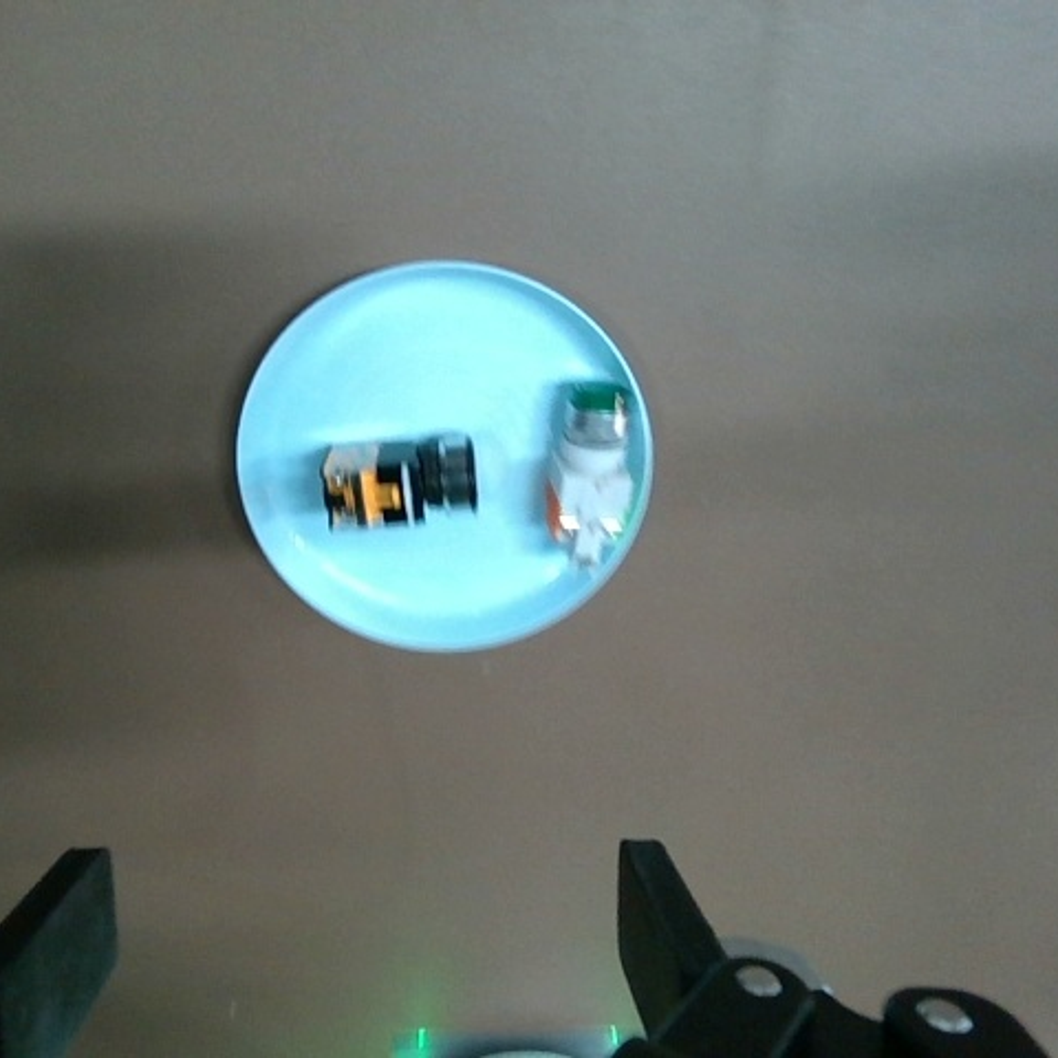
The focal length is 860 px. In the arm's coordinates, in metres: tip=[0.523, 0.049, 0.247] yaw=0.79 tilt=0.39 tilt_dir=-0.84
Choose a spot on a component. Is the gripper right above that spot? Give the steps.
Component: at (382, 483)
Spot straight below the gripper: (415, 421)
Gap right in the image: about -0.013 m
Gap up in the image: about -0.017 m
Image right, in the arm's axes = (cos(yaw), sin(yaw)) = (cos(0.79), sin(0.79)) = (0.704, 0.710)
Image up, in the arm's axes = (-sin(yaw), cos(yaw)) = (-0.710, 0.704)
Move = gap right * image right + gap up * image up = -0.013 * (0.704, 0.710) + (-0.017) * (-0.710, 0.704) = (0.003, -0.021) m
Goal = tip + move = (0.523, 0.049) + (0.003, -0.021) = (0.526, 0.028) m
Length of the move = sqrt(0.003^2 + (-0.021)^2) = 0.021 m
Lined up (within 0.02 m)? 0.021 >= 0.02, so no
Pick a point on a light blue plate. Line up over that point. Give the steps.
Light blue plate: at (430, 347)
Spot straight below the gripper: (415, 421)
Gap right in the image: about 0.008 m
Gap up in the image: about 0.035 m
Image right, in the arm's axes = (cos(yaw), sin(yaw)) = (cos(0.79), sin(0.79)) = (0.704, 0.710)
Image up, in the arm's axes = (-sin(yaw), cos(yaw)) = (-0.710, 0.704)
Move = gap right * image right + gap up * image up = 0.008 * (0.704, 0.710) + 0.035 * (-0.710, 0.704) = (-0.019, 0.030) m
Goal = tip + move = (0.523, 0.049) + (-0.019, 0.030) = (0.504, 0.079) m
Length of the move = sqrt((-0.019)^2 + 0.030^2) = 0.036 m
Lined up already (within 0.02 m)? 0.036 >= 0.02, so no
